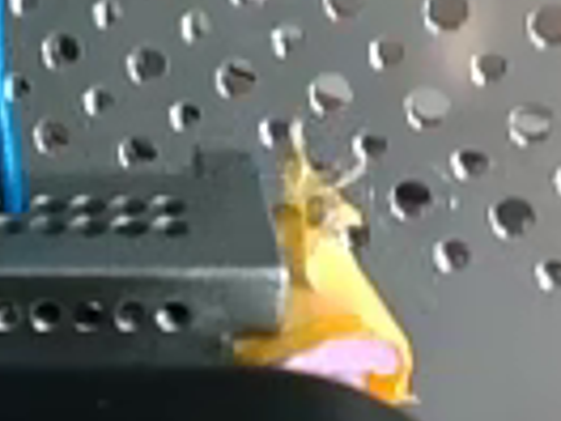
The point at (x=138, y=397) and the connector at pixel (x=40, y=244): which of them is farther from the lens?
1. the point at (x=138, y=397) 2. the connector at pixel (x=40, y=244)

2

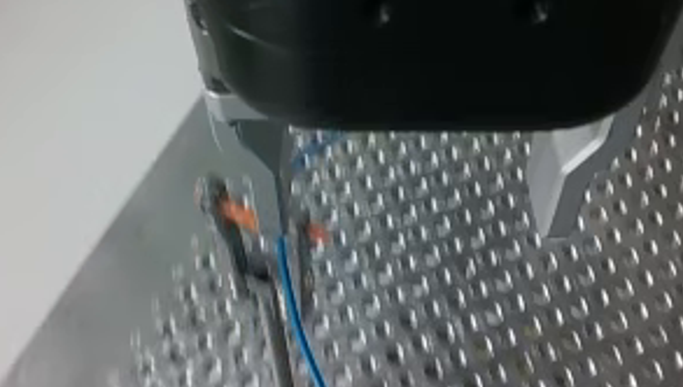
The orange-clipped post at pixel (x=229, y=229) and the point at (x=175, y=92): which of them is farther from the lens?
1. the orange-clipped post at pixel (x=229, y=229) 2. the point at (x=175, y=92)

2

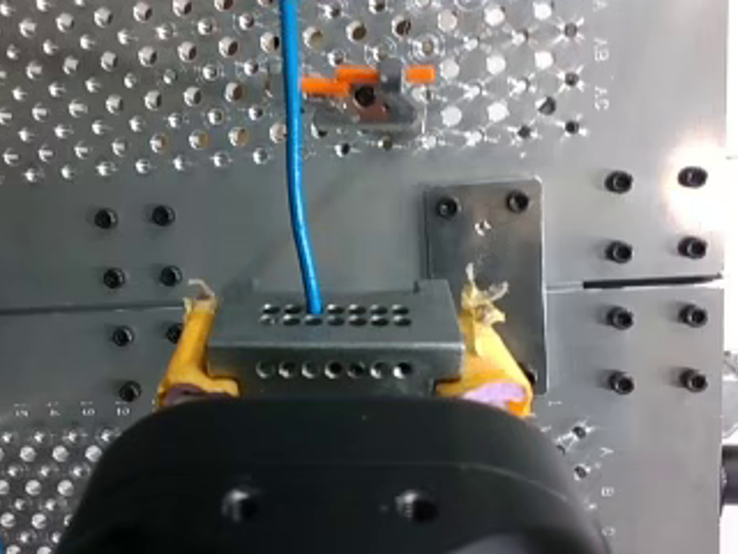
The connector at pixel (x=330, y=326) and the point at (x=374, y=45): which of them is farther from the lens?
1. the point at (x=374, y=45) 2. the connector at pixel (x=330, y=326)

1

